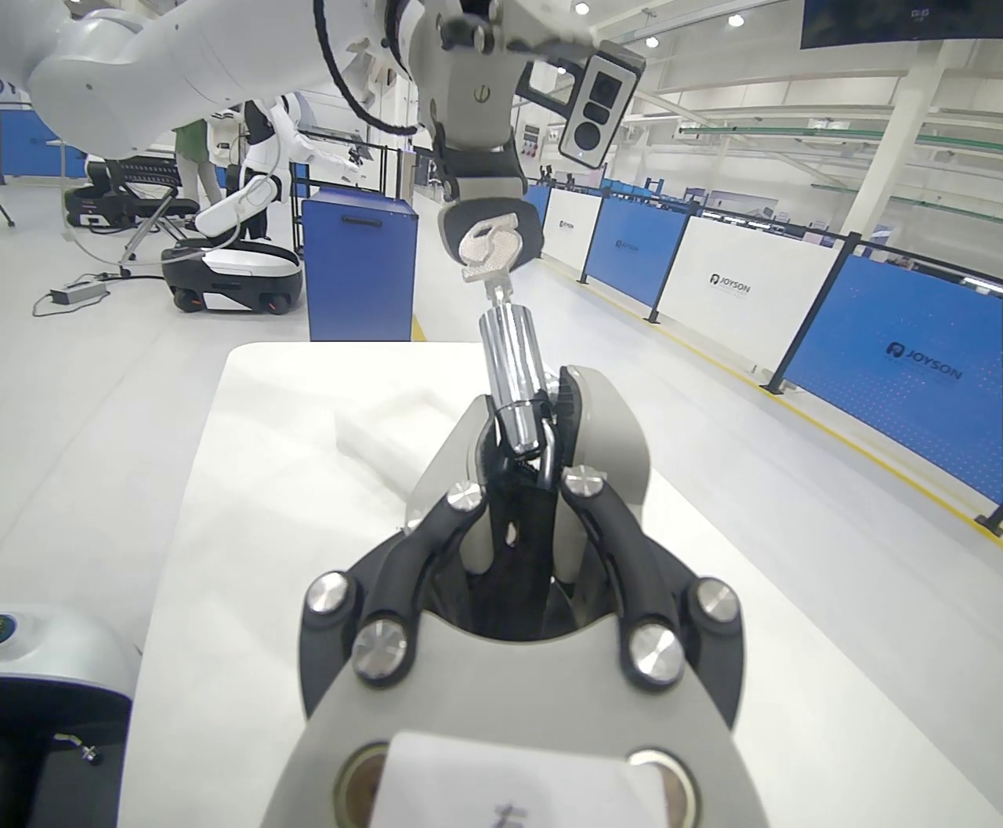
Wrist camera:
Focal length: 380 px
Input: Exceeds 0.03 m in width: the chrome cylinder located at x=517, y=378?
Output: Nope.
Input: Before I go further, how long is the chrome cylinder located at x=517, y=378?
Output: 1.9 in.
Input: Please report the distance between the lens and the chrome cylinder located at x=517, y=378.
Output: 4.4 in.
